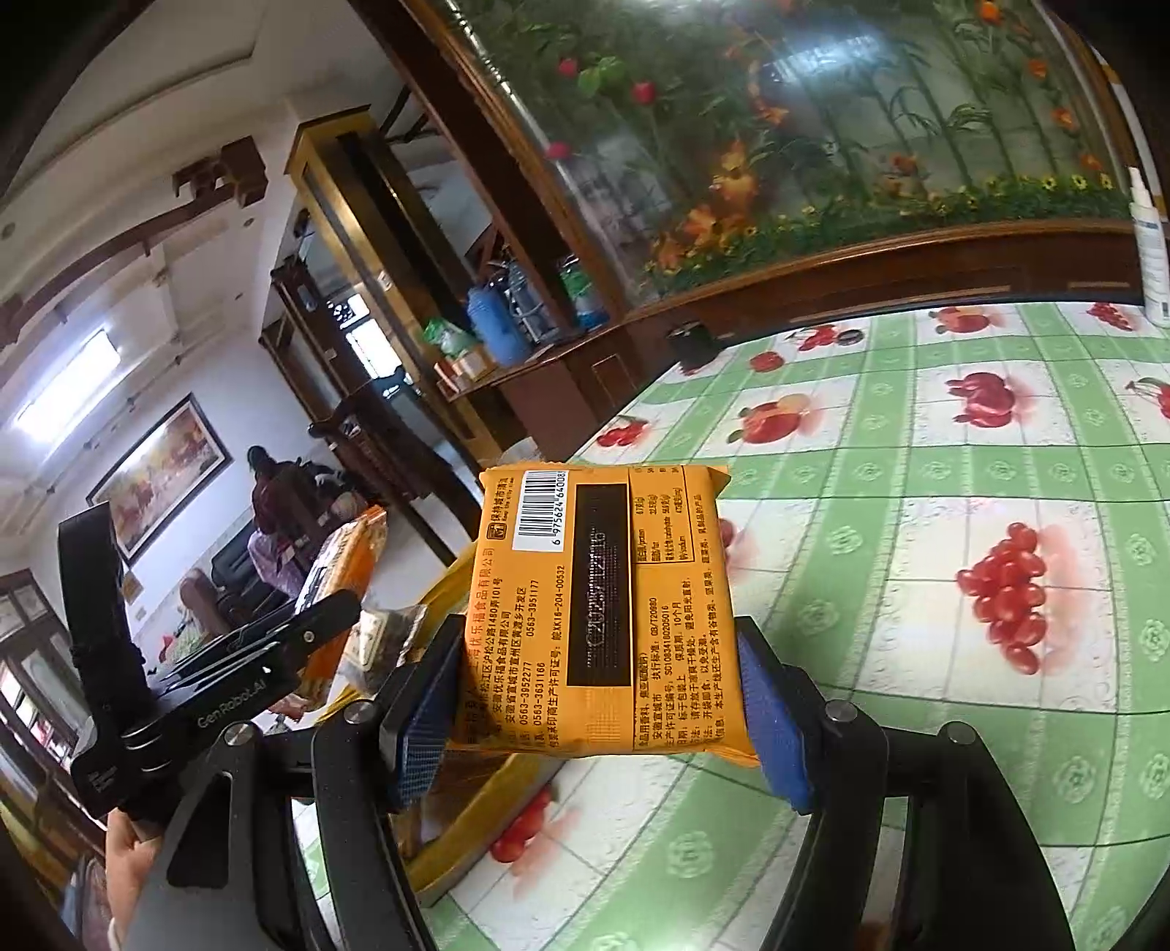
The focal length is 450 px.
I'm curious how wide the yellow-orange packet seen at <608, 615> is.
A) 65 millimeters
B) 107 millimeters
A
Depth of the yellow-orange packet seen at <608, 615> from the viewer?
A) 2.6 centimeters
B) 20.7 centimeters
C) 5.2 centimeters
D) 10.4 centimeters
D
